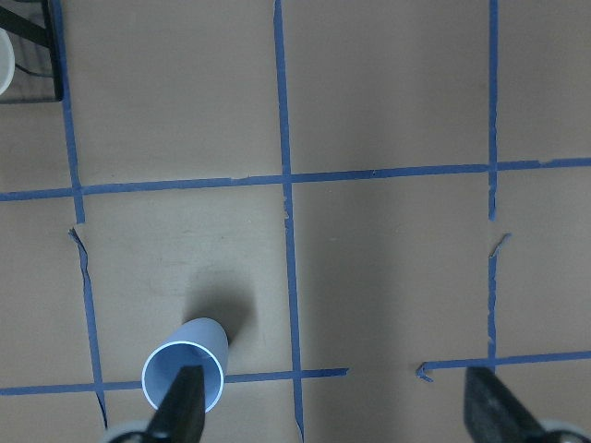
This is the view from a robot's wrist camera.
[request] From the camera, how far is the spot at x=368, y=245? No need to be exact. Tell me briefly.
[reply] I'd say 506 mm.
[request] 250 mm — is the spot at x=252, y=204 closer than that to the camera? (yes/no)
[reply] No.
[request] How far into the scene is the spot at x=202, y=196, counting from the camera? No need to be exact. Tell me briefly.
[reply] Depth: 494 mm.
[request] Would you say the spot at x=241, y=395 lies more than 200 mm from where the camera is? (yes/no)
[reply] Yes.
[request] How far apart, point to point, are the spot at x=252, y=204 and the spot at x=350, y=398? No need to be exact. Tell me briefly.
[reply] That's roughly 268 mm.
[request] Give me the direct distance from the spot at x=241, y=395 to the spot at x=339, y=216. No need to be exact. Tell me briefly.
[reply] Straight line: 251 mm.
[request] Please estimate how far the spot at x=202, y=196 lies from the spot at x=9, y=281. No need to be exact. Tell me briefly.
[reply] Estimated: 249 mm.
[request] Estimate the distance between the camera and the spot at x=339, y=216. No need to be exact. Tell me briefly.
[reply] 501 mm.
